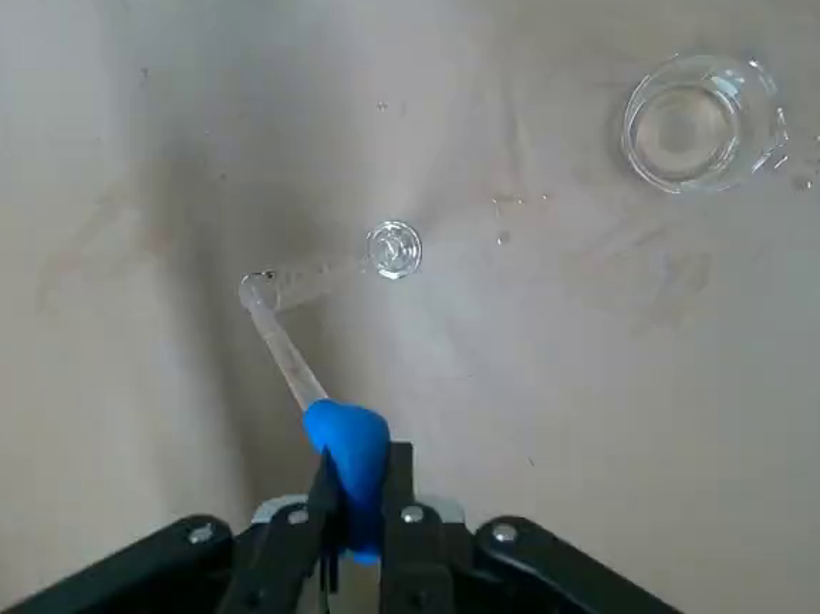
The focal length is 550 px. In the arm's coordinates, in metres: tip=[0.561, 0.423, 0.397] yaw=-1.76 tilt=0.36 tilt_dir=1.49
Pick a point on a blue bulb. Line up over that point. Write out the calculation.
Blue bulb: at (346, 441)
Going straight down, the gripper lands at: (539, 271)
Gap right in the image ≈ 0.001 m
Gap up in the image ≈ 0.016 m, after correcting for the viewing angle (in raw pixels, the point is below the landing spot)
Image right, in the arm's axes = (cos(yaw), sin(yaw)) = (cos(-1.76), sin(-1.76)) = (-0.188, -0.982)
Image up, in the arm's axes = (-sin(yaw), cos(yaw)) = (0.982, -0.188)
Move = gap right * image right + gap up * image up = 0.001 * (-0.188, -0.982) + 0.016 * (0.982, -0.188) = (0.016, -0.004) m
New position = tip + move = (0.561, 0.423) + (0.016, -0.004) = (0.577, 0.419) m
Length of the move = sqrt(0.016^2 + (-0.004)^2) = 0.016 m
Lined up to begin with (within 0.02 m)? 0.016 < 0.02, so yes
